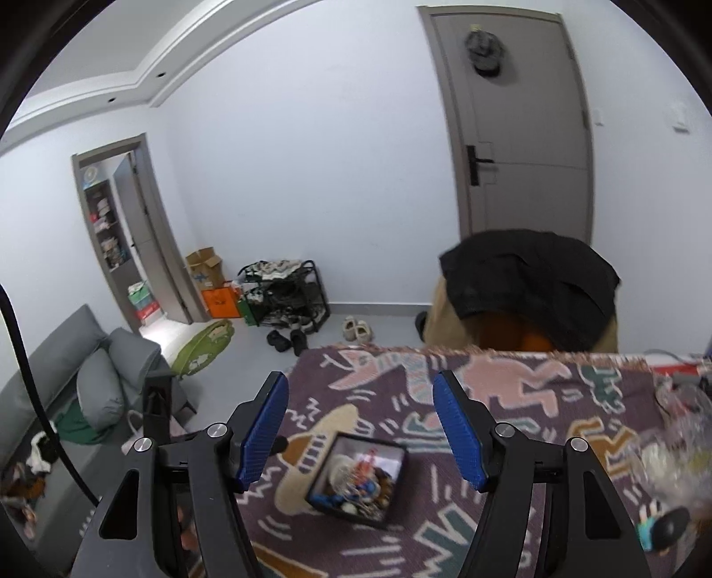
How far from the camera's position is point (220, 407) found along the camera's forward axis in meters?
1.484

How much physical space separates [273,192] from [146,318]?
260.7cm

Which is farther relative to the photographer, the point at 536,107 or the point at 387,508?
the point at 536,107

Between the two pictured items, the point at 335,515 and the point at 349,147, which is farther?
the point at 349,147

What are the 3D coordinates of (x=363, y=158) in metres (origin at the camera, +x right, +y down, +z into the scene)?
(0.018, -0.881, 1.468)

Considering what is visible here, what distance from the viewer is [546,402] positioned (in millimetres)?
371

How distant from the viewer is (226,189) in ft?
6.067

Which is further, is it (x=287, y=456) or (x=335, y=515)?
(x=287, y=456)

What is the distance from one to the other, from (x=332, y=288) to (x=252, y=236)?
77.4 cm

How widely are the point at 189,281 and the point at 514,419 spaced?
281.7cm

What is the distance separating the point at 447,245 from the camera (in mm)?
1614

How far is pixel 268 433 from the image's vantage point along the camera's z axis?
90 mm

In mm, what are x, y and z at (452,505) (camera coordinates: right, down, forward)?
(122, 264, 279)

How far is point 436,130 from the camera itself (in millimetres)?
1251

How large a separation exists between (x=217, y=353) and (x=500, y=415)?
214.9cm

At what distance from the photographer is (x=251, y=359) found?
6.152ft

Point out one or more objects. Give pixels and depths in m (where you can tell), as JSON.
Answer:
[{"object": "doorway", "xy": [129, 236], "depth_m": 2.372}, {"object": "plastic clutter", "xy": [681, 431]}]

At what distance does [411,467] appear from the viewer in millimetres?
346
